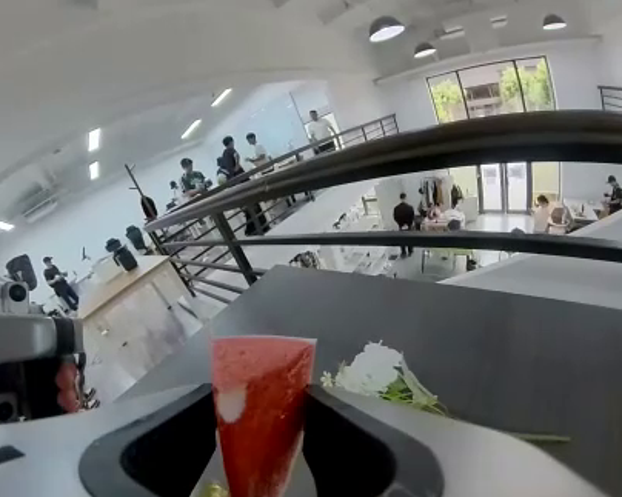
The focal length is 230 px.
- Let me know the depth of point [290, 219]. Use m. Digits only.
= 3.9
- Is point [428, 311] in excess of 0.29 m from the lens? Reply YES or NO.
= YES
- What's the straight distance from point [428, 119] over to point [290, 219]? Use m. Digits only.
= 6.1
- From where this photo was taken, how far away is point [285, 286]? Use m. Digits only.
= 0.7
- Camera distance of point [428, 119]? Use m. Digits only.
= 6.8
